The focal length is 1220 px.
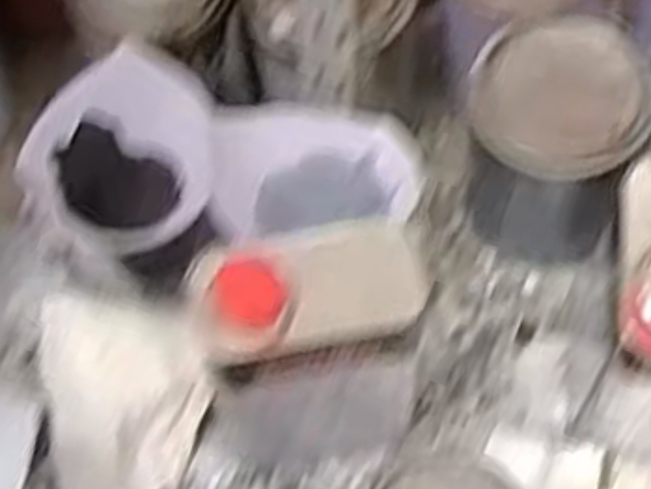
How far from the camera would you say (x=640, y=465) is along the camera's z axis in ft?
2.390

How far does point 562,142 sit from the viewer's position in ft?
2.318

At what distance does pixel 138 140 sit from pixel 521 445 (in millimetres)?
298

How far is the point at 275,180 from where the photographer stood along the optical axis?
73.7cm

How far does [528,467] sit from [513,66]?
234 mm

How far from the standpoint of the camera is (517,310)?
0.781 meters

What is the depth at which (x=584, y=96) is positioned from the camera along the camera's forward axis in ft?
2.301

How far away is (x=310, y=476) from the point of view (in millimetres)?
730

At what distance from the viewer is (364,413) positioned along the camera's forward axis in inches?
28.98

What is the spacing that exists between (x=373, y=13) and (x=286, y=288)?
0.715 ft

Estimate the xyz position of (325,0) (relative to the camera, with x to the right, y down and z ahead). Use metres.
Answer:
(0.000, -0.140, 0.709)

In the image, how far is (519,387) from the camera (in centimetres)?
75.6

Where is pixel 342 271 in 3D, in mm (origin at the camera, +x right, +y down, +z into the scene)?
(8, 13, 595)

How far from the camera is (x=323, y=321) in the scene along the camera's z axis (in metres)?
0.593

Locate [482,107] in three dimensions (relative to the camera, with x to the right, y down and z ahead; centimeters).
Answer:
(9.2, -8.1, 72.3)
